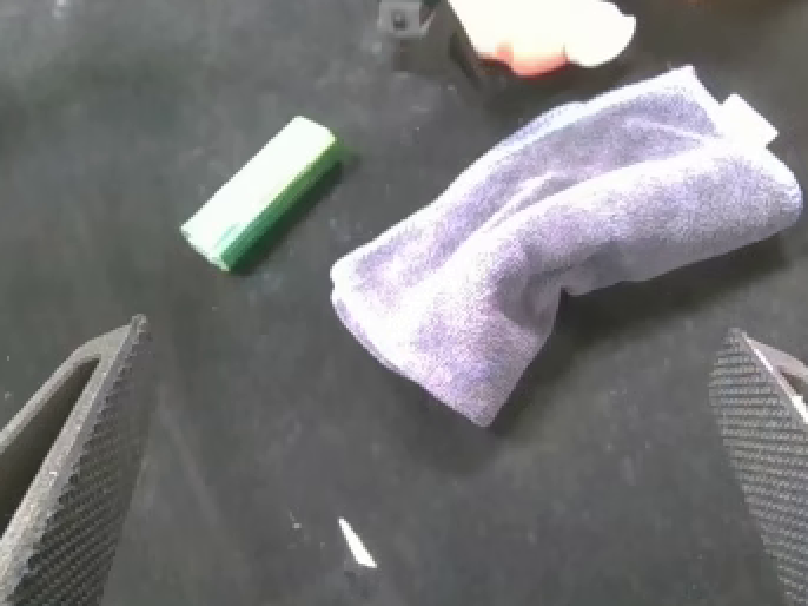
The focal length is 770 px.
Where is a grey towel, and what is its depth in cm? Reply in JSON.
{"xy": [625, 192], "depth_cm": 27.4}
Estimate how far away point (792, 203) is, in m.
0.279
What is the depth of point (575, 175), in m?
0.294
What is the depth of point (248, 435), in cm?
31.5
